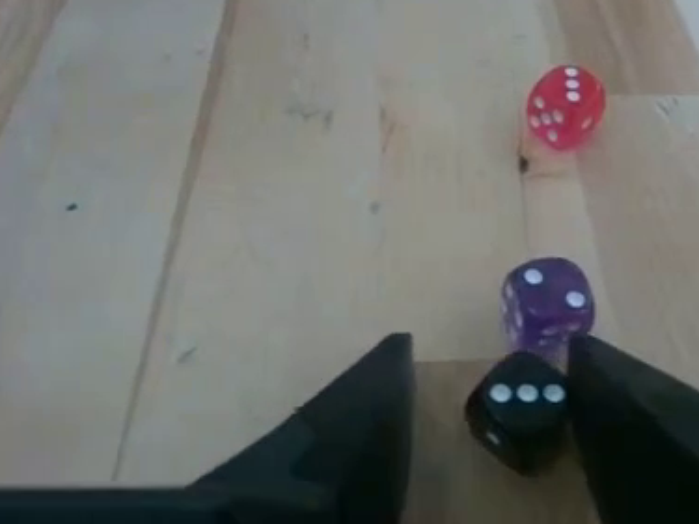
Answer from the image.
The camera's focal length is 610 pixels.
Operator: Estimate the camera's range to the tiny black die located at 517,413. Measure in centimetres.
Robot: 9
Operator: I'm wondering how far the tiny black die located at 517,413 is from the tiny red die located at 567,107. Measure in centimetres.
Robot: 7
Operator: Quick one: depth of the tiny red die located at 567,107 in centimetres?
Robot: 13
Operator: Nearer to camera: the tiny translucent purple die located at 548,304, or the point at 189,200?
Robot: tiny translucent purple die located at 548,304
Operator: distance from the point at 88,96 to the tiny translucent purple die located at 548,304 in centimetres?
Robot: 12
